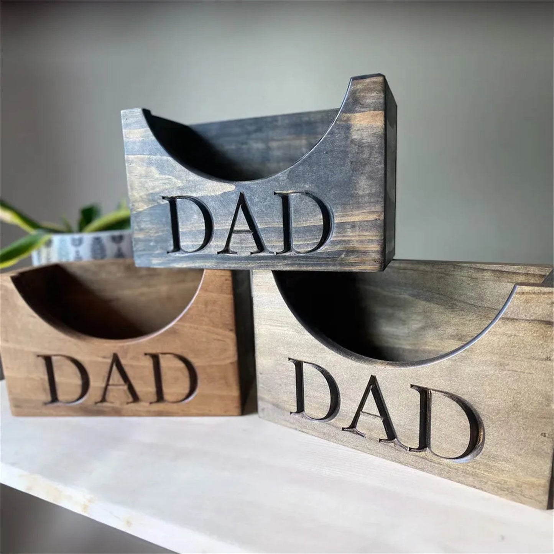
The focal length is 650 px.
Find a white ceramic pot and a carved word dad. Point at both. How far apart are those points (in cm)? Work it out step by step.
White ceramic pot: pixel (84, 246), depth ≈ 62.9 cm
Carved word dad: pixel (385, 414), depth ≈ 46.4 cm
Difference in the image plane ≈ 29.4 cm
Depth difference = 62.9 - 46.4 = 16.5 cm
Total distance = √(difference in the image plane² + depth difference²) = √(29.4² + 16.5²) = 33.7 cm
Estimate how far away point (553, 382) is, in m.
0.40
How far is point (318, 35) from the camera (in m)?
0.74
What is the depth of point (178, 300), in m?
0.61
